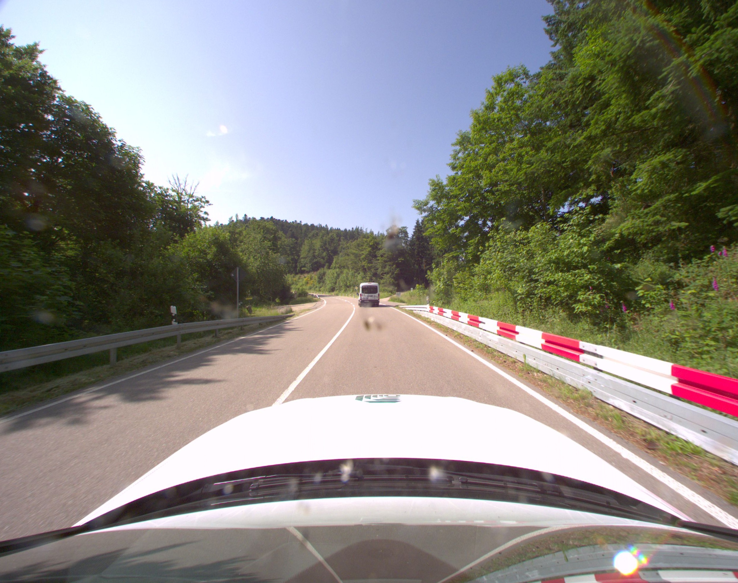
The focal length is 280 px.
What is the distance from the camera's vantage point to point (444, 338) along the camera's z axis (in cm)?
879

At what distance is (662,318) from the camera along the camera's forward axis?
17.9 feet

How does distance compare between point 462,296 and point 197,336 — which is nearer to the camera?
point 197,336

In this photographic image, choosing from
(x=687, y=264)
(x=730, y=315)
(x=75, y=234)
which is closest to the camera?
(x=730, y=315)

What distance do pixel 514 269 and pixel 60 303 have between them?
14.5 m

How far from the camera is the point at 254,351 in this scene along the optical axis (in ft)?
24.8

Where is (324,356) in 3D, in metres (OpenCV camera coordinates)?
(-1.24, 1.62, 6.83)

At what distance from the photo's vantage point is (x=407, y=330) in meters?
10.5

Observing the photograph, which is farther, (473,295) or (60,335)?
(473,295)

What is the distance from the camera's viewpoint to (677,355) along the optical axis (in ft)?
13.0

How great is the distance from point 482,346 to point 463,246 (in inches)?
545

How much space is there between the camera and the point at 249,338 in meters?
10.1

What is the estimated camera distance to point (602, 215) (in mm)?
7483

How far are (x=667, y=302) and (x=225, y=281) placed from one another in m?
27.9

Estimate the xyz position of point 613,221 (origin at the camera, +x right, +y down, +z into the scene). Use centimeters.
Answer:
(751, -212, 866)

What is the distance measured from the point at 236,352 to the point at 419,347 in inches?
199

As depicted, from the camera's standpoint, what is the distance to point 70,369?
22.7 feet

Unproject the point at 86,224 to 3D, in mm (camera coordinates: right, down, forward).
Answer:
(-16974, -3832, 16294)

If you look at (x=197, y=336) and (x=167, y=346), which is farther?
(x=197, y=336)

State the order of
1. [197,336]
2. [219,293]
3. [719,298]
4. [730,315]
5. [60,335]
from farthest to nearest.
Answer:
1. [219,293]
2. [197,336]
3. [60,335]
4. [719,298]
5. [730,315]

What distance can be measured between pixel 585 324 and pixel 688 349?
2.45 metres

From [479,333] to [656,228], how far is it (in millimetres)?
4603

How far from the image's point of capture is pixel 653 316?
558 centimetres
